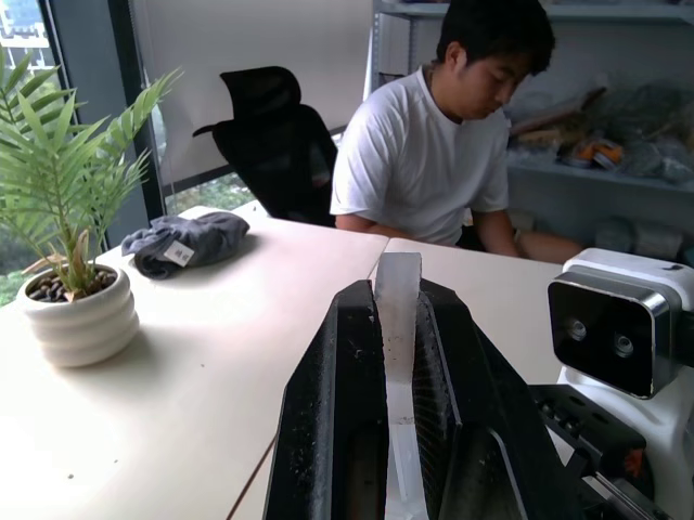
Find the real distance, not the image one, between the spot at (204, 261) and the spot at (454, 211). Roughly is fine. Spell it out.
Sixty-nine centimetres

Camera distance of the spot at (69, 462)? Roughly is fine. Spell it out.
Thirty-two centimetres

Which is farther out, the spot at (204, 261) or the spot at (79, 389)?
The spot at (204, 261)

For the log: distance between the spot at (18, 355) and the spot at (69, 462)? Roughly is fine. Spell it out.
Sixteen centimetres

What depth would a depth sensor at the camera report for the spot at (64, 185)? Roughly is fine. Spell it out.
Thirty-five centimetres

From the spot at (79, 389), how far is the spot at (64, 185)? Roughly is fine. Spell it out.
Eighteen centimetres

